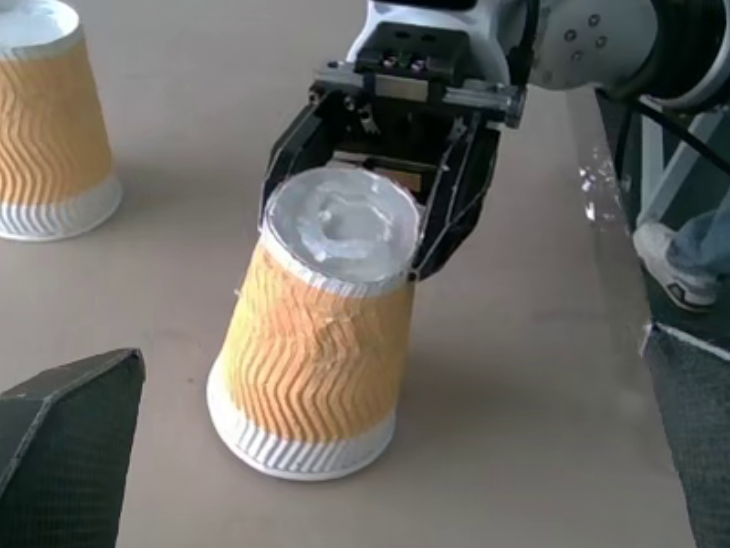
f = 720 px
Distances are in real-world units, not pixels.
how far is it point (376, 461) to point (353, 516)
2.5 centimeters.
whether point (491, 450) is farther from the viewer than point (112, 364)
Yes.
Between point (353, 516) and point (172, 280), which is at greater depth?
Point (172, 280).
Say the depth of point (553, 229).
38.9 centimeters.
Tell me the distance from the camera to point (376, 461).
25.8 centimeters.
How far does the camera sit from point (145, 240)?
32.7 centimeters.
